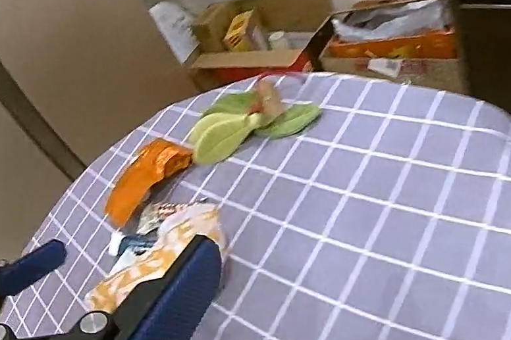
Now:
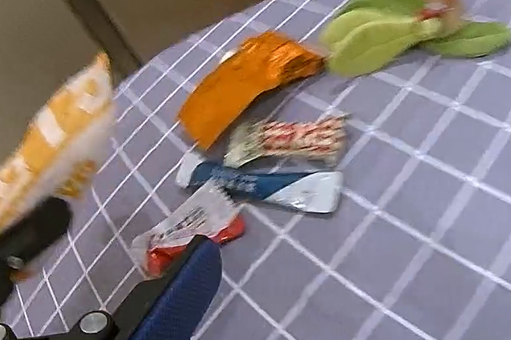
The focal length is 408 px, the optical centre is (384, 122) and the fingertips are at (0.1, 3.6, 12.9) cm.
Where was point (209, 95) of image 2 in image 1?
[123, 190]
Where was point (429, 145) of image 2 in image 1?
[258, 204]
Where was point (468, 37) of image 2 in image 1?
[288, 119]
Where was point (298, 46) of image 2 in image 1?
[177, 146]
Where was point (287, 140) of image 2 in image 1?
[173, 215]
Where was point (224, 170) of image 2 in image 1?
[137, 240]
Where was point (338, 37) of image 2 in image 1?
[197, 137]
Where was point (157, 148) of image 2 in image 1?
[96, 233]
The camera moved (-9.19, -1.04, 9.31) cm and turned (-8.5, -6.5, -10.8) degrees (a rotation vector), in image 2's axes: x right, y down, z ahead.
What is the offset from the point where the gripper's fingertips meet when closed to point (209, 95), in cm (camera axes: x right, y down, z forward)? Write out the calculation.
Same point in image 1: (123, 190)
Lens distortion: too large to triangulate
Depth ≈ 24.5 cm
Right of the camera ≈ -11.2 cm
Down from the camera ≈ -1.7 cm
From the fingertips = (right, down, depth) − fingertips = (-11.2, -1.7, 24.5) − (0.1, 3.6, 12.9) = (-11.3, -5.3, 11.6) cm
Between the fingers? no
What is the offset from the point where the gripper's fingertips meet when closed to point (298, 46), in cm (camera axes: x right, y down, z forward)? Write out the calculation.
Same point in image 1: (177, 146)
Lens distortion: too large to triangulate
Depth ≈ 26.2 cm
Right of the camera ≈ -5.7 cm
Down from the camera ≈ -5.0 cm
From the fingertips = (right, down, depth) − fingertips = (-5.7, -5.0, 26.2) − (0.1, 3.6, 12.9) = (-5.8, -8.6, 13.3) cm
Between the fingers? no
